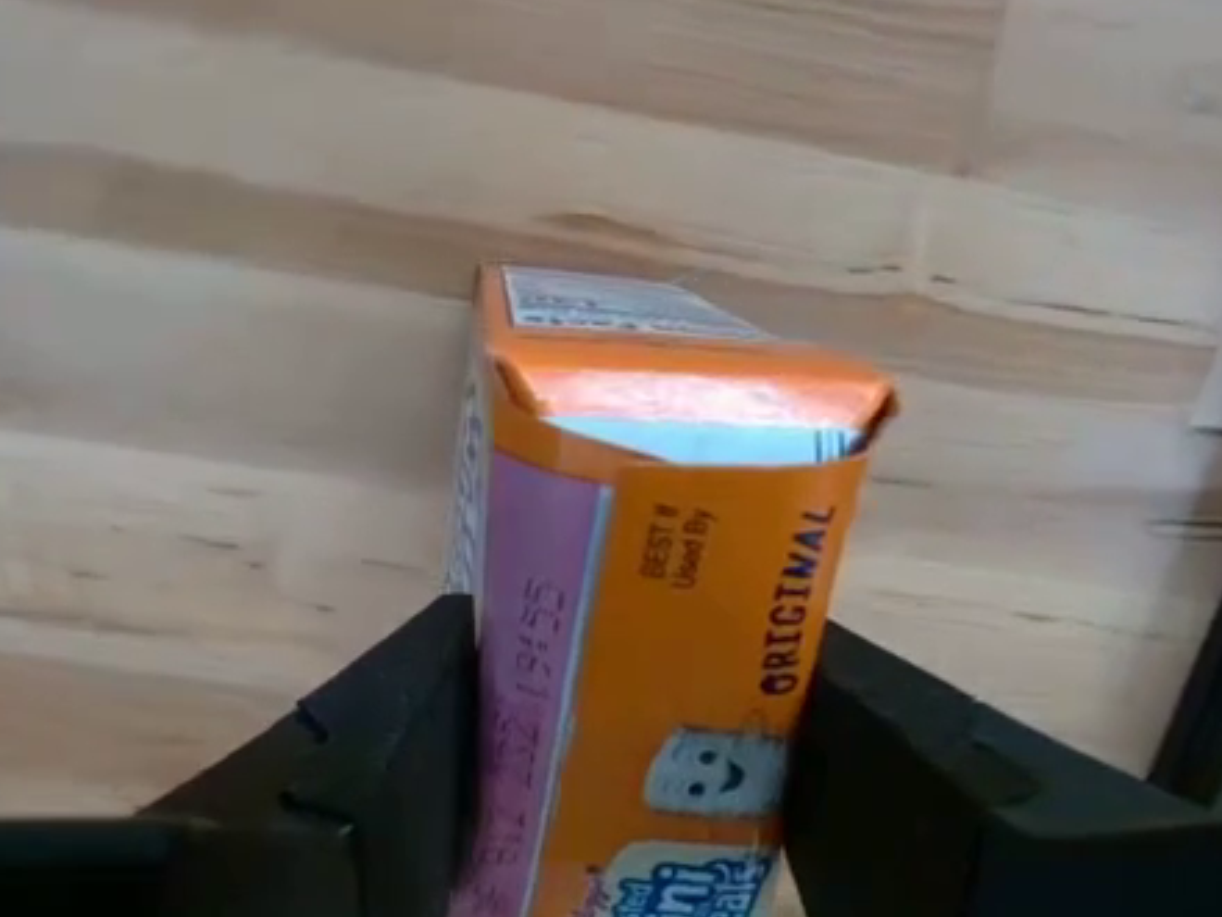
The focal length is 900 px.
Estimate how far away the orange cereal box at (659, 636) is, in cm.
8.4
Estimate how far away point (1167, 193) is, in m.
0.200
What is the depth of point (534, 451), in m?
0.075
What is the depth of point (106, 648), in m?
0.216
